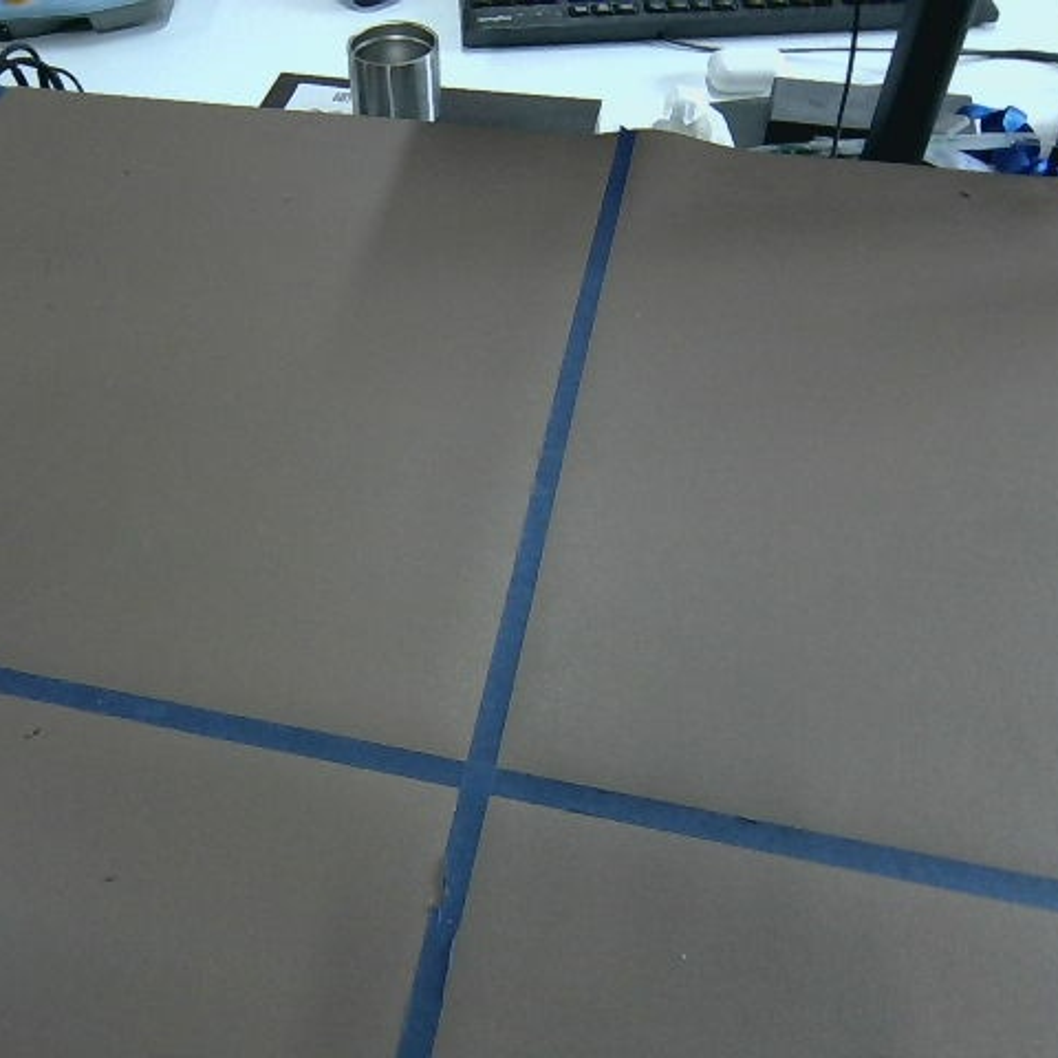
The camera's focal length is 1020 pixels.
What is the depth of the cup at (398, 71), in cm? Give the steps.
Physical size ≈ 5.5 cm
Edges: (349, 71), (437, 71)
Size in pixels = 437 − 349 = 88 px
Depth = focal length × physical size / size in pixels = 1020 × 5.5 / 88 = 63.8 cm
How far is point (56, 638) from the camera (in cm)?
39.0
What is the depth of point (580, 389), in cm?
46.1
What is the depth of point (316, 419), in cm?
45.6
